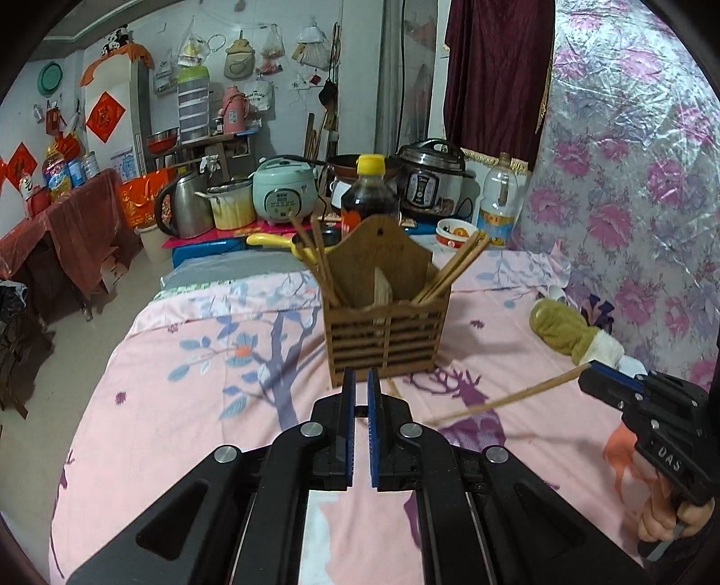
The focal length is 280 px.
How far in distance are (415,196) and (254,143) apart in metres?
1.676

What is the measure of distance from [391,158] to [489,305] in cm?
68.2

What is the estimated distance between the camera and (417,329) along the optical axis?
1.074 feet

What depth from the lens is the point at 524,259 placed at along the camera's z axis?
2.095 feet

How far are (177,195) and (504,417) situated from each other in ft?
3.395

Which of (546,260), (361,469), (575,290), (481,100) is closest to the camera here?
(361,469)

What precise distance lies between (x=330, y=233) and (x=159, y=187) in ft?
4.815

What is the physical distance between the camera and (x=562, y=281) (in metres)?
0.595

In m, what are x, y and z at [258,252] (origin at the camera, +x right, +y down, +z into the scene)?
(-0.286, -0.151, 0.723)

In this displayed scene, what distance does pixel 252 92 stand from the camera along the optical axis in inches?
59.07

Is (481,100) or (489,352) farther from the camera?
(481,100)

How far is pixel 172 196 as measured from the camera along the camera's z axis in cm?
71.9

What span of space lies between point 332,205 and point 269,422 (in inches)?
29.76

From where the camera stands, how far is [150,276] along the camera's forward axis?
1437 millimetres

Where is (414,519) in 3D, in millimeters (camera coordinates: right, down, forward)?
(51, 203, 204)

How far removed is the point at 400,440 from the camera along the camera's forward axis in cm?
7.7

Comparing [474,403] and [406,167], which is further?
[406,167]

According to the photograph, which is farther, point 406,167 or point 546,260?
point 406,167

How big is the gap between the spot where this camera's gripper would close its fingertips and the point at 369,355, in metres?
0.203

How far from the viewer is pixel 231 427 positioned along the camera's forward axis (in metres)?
0.277

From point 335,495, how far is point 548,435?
266 mm

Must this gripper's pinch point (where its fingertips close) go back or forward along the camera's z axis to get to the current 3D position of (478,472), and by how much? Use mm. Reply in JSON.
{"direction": "back", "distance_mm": 66}

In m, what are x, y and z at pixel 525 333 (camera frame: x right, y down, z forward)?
(0.290, 0.048, 0.427)

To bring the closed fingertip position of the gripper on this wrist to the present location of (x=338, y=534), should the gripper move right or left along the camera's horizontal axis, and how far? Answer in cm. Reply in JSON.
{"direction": "left", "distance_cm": 2.1}

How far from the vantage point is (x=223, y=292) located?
0.501m

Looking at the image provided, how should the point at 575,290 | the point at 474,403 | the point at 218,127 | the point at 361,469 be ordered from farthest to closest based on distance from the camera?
the point at 218,127 → the point at 575,290 → the point at 474,403 → the point at 361,469

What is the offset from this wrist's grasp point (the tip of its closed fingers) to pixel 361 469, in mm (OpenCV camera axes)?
(0, 133, 120)
